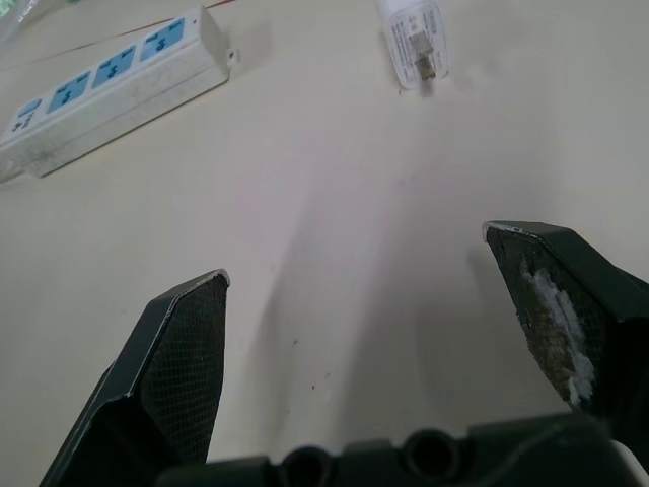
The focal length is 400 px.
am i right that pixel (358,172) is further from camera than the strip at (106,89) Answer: no
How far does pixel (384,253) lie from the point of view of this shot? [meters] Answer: around 0.140 meters
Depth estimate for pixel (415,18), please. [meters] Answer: around 0.155 meters
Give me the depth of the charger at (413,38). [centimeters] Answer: around 16.1 centimeters
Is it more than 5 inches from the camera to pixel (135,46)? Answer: yes
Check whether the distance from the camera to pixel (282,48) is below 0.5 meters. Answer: yes
